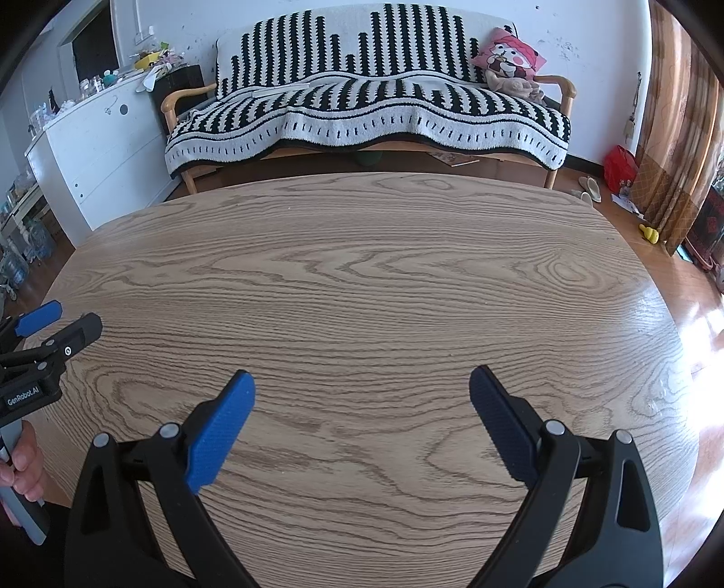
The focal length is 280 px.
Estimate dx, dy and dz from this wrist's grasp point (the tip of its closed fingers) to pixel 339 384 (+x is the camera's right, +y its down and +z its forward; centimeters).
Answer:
(-1.9, 3.0, 7.2)

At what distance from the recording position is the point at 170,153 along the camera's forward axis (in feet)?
2.713

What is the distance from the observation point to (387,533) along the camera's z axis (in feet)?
0.428

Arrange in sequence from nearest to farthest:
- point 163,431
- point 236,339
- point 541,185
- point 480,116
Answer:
1. point 163,431
2. point 236,339
3. point 480,116
4. point 541,185

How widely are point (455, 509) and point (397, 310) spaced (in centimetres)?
16.9

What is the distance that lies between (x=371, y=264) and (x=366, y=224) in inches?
2.62

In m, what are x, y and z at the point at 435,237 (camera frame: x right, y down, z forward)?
(0.080, -0.066, 0.297)

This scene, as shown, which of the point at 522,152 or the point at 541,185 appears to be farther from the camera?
the point at 541,185

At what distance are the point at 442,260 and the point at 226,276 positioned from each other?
23.2cm

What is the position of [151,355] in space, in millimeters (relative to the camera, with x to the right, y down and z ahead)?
(-218, 61, 219)

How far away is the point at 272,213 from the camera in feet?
1.135

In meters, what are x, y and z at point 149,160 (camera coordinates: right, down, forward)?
(-1.247, -0.792, 1.105)

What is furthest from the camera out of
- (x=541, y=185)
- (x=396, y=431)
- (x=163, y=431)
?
(x=541, y=185)

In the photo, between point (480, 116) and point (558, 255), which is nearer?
point (558, 255)

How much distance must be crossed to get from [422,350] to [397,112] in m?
0.819

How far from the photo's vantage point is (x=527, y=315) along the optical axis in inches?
8.94

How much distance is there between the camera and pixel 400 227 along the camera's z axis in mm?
310

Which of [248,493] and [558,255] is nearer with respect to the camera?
[248,493]

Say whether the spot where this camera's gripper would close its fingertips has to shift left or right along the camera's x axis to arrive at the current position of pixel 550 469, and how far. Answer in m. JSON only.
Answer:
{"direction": "right", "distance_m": 0.044}

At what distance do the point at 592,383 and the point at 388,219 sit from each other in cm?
28.3

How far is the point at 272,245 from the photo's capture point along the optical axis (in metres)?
0.304

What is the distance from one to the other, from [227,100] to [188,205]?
1.132 meters

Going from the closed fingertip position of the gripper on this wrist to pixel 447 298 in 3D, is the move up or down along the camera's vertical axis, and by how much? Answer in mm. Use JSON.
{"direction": "up", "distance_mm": 35}

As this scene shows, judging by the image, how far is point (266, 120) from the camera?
2.522ft

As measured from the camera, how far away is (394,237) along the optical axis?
0.299 meters

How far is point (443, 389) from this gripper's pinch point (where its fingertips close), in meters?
0.093

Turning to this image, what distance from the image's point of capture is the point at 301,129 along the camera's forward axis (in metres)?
0.784
